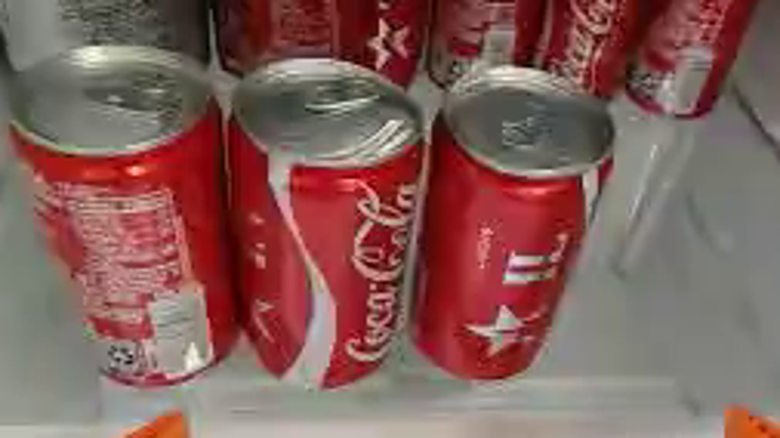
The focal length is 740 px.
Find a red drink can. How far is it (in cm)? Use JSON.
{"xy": [328, 149], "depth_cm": 20.4}
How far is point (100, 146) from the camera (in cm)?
19.2
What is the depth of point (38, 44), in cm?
28.0
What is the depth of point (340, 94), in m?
0.22
